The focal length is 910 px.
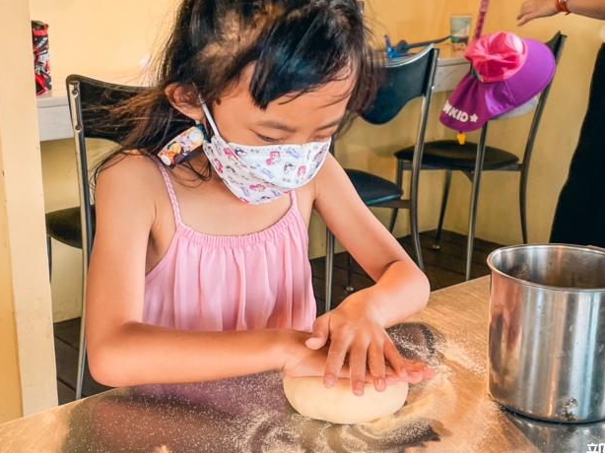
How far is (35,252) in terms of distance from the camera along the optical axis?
6.15 ft

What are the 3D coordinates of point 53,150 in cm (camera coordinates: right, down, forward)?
(-80, -24, 291)

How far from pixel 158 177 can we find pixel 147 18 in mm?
1975

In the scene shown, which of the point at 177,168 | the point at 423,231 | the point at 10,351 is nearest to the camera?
the point at 177,168

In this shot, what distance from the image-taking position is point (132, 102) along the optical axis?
4.75ft

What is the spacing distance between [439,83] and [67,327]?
1583 mm

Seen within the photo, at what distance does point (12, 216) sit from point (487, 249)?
239 centimetres

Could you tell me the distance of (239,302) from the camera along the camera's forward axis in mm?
1278

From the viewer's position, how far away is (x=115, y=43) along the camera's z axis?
2.98 m

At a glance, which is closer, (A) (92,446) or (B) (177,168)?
(A) (92,446)

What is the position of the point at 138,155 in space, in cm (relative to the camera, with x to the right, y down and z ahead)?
(-21, -9, 118)

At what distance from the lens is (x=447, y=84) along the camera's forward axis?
339 centimetres

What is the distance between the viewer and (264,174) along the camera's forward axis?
1.09 m

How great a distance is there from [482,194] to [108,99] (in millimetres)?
2362

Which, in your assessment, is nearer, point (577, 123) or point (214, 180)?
point (214, 180)

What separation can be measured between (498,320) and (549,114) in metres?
2.88

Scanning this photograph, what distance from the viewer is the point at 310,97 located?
1.01 meters

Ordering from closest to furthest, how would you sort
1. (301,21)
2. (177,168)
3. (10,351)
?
(301,21)
(177,168)
(10,351)

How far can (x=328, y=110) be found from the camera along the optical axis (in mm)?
1030

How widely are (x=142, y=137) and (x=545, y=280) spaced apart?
56 cm

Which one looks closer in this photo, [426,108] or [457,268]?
[426,108]

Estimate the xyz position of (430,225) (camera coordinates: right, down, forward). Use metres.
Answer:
(0.57, -0.01, 4.10)

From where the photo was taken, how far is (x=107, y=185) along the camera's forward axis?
3.78 ft
